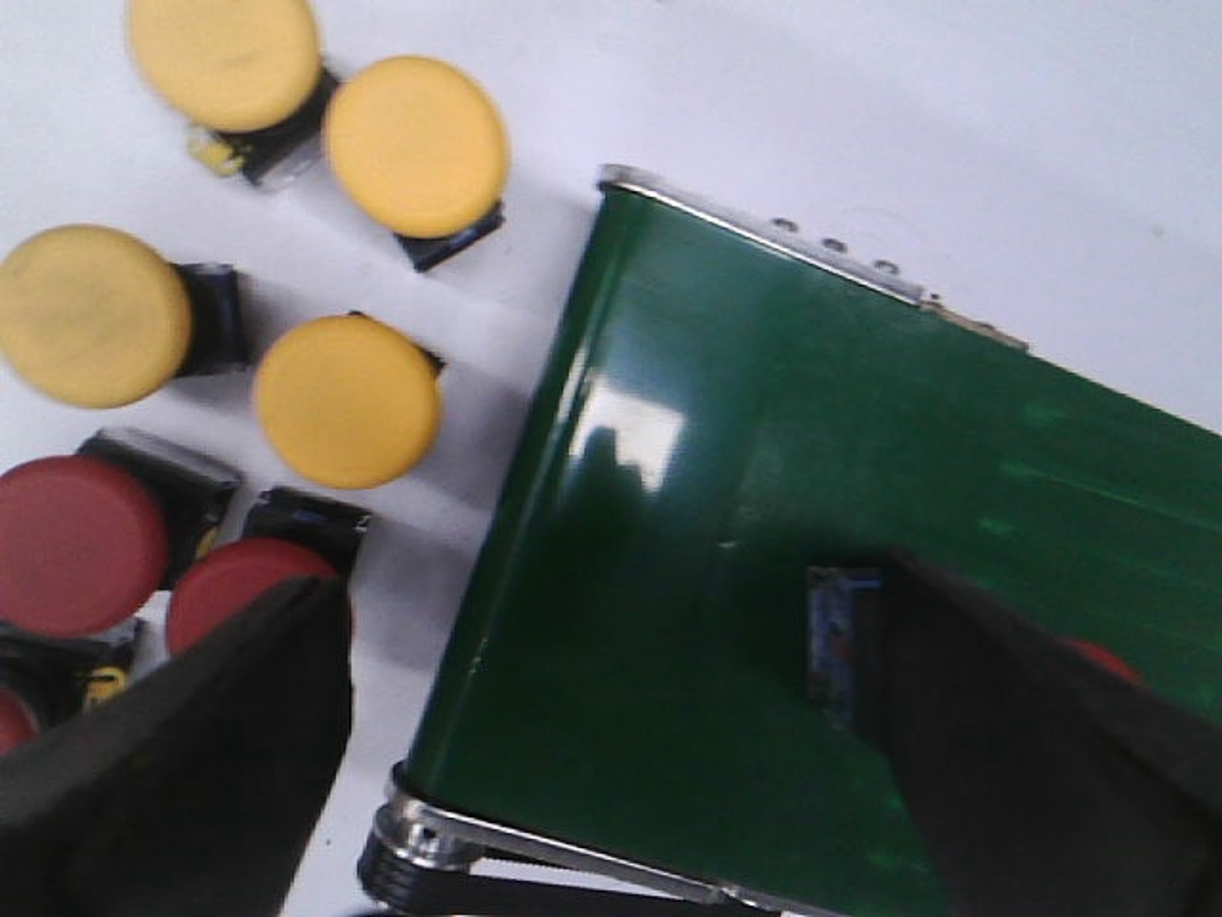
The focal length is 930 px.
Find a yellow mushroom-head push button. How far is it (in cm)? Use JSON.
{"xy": [346, 386], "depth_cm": 20.2}
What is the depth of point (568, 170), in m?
0.279
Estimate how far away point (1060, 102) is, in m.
0.307
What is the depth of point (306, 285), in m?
0.269
